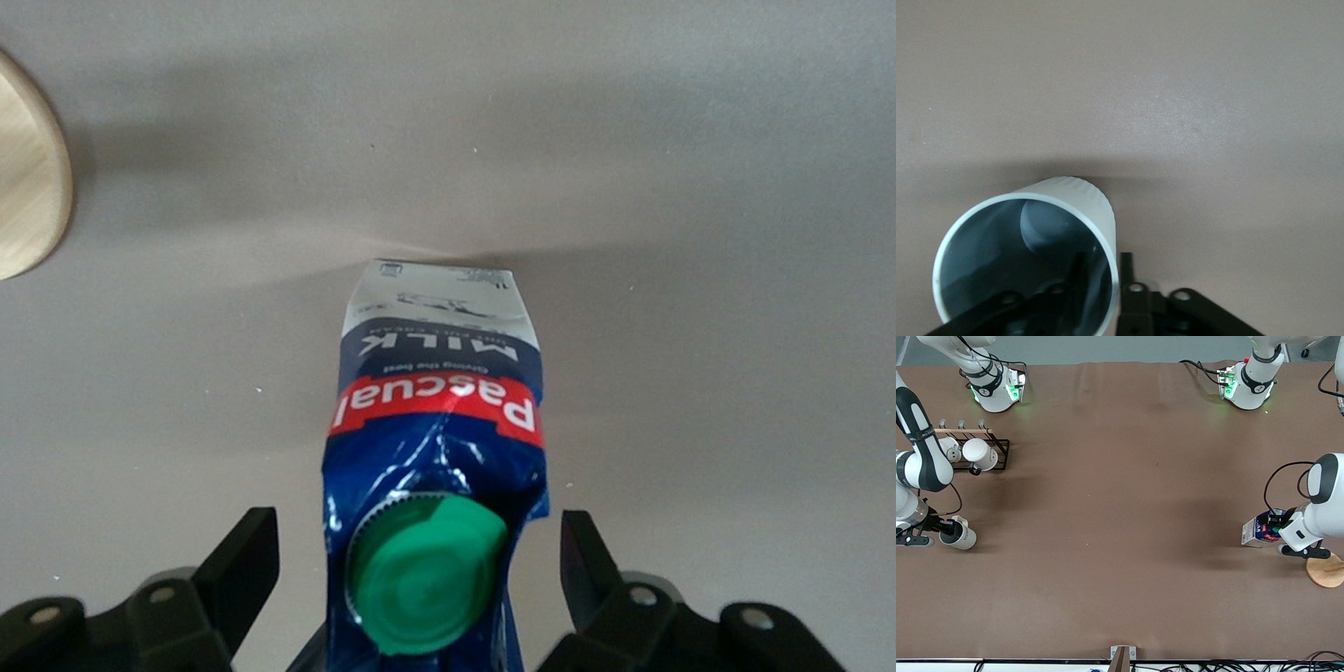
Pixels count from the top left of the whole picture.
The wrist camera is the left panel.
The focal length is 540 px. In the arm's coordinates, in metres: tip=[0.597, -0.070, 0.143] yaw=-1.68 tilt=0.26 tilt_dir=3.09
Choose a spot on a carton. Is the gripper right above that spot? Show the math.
Carton: at (436, 380)
Spot straight below the gripper: (429, 363)
Offset right in the picture ~ 0.007 m
Offset up in the picture ~ 0.060 m, ignoring height (the point only appears below the landing spot because of the viewpoint)
Picture right, in the arm's axes = (cos(yaw), sin(yaw)) = (cos(-1.68), sin(-1.68)) = (-0.109, -0.994)
Picture up, in the arm's axes = (-sin(yaw), cos(yaw)) = (0.994, -0.109)
Move = offset right * picture right + offset up * picture up = 0.007 * (-0.109, -0.994) + 0.060 * (0.994, -0.109) = (0.059, -0.013) m
Target = tip + move = (0.597, -0.070) + (0.059, -0.013) = (0.656, -0.083) m
Length of the move = sqrt(0.059**2 + (-0.013)**2) = 0.060 m
Lined up (within 0.02 m)? 0.060 >= 0.02, so no
